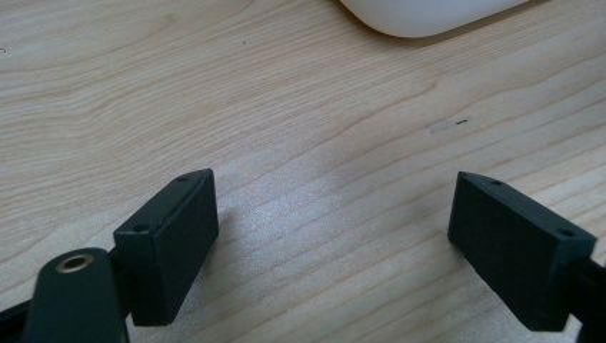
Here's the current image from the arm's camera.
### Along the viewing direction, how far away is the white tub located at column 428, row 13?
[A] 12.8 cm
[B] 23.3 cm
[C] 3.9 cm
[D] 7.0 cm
[A]

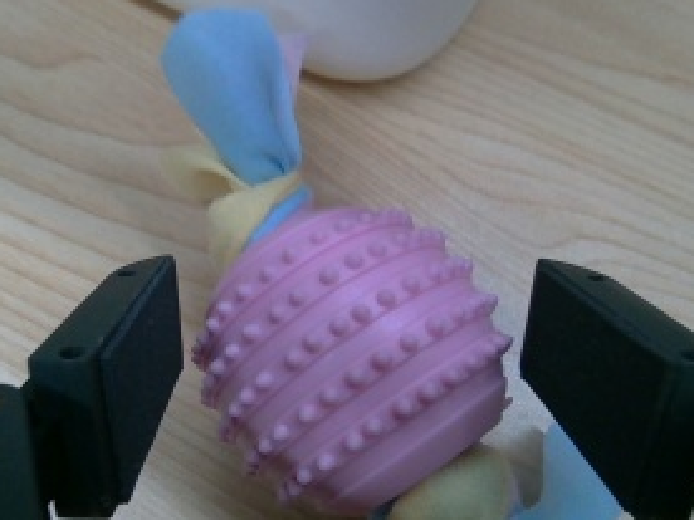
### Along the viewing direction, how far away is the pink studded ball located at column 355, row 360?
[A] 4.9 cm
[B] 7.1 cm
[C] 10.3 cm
[B]

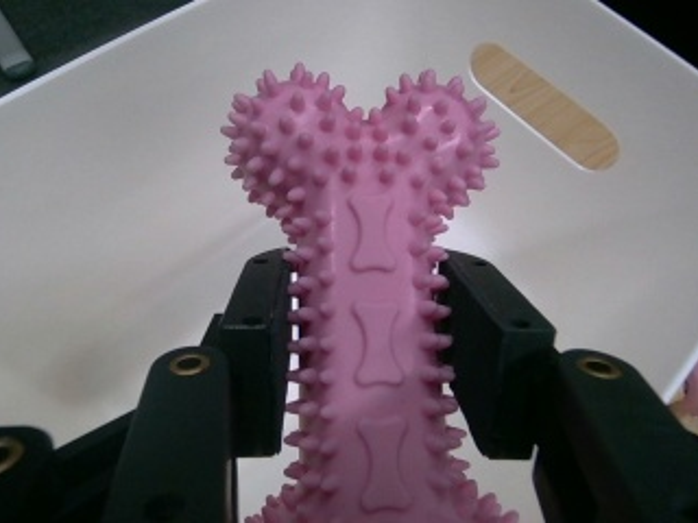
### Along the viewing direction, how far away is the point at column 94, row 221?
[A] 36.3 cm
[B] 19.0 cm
[B]

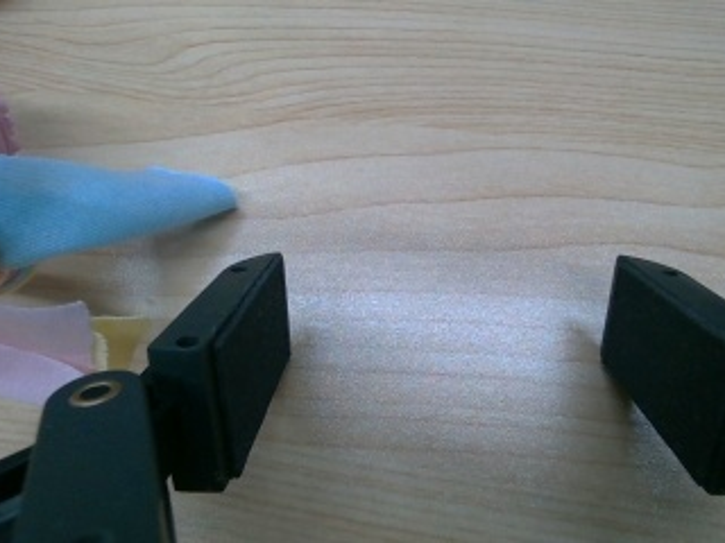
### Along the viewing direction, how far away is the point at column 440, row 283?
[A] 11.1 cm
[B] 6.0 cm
[A]

